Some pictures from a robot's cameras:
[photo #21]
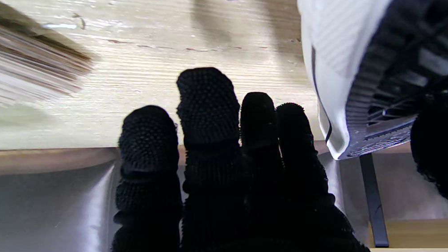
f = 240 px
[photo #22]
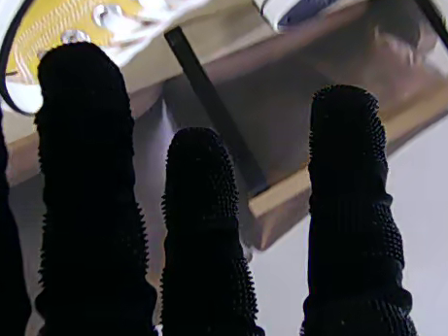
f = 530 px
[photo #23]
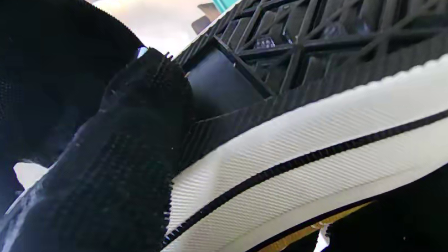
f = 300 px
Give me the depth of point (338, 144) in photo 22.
4.5 in
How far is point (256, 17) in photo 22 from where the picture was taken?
21.1 in
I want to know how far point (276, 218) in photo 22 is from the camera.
23.9 in
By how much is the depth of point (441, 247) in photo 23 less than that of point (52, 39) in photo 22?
4.2 in
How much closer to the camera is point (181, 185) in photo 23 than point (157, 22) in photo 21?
1.3 in
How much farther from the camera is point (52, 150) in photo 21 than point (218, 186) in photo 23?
12.3 in
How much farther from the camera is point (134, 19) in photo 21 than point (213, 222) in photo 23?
1.0 in
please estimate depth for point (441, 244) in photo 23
3.8 in
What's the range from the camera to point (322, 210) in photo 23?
3.2 in
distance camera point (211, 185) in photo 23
3.2 in
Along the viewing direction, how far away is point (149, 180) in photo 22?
22.4 in
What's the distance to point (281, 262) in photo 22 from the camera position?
24.4 in
